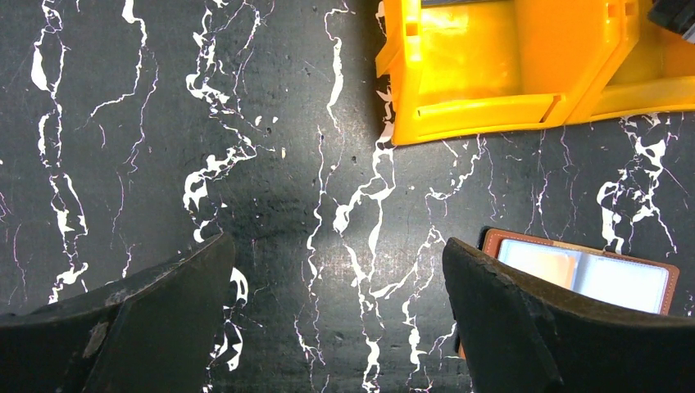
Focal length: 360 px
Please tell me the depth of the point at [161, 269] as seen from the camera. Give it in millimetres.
103
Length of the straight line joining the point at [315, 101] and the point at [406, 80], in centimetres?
8.3
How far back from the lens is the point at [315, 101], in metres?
0.254
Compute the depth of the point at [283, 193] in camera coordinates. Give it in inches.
10.1
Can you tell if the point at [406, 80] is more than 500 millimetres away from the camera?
No
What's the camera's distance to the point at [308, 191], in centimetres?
25.9
